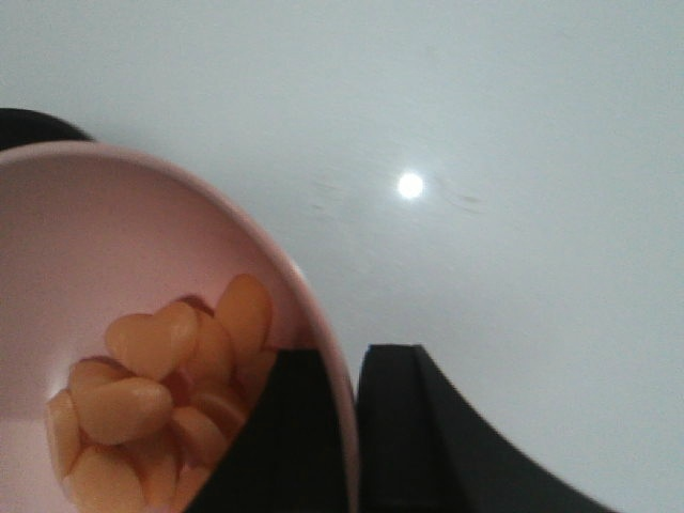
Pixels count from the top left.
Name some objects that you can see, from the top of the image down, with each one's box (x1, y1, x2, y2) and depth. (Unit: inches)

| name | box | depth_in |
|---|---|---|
| black round object | [0, 108, 92, 151] | 10.7 |
| orange candy piece | [215, 274, 273, 367] | 5.7 |
| orange candy piece | [105, 301, 199, 380] | 6.1 |
| orange candy piece | [186, 310, 235, 384] | 6.1 |
| orange candy piece | [236, 351, 277, 408] | 5.8 |
| orange candy piece | [68, 358, 131, 394] | 6.1 |
| orange candy piece | [74, 377, 173, 445] | 6.1 |
| orange candy piece | [190, 382, 249, 444] | 6.0 |
| orange candy piece | [45, 390, 81, 481] | 6.0 |
| orange candy piece | [170, 406, 228, 466] | 6.0 |
| orange candy piece | [123, 430, 181, 508] | 6.1 |
| orange candy piece | [69, 446, 145, 513] | 6.0 |
| orange candy piece | [171, 466, 212, 513] | 6.0 |

